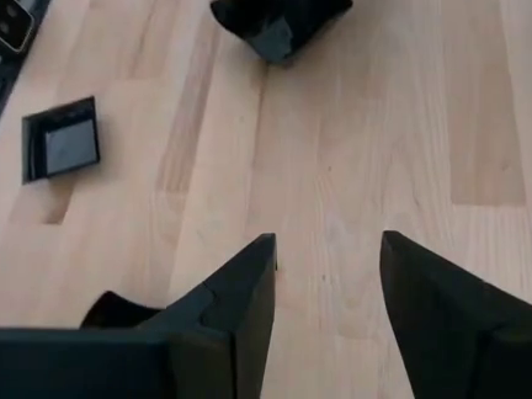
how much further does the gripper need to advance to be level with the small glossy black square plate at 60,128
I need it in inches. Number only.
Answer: 8.5
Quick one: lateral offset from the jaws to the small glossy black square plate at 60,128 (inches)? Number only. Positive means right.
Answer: -7.6
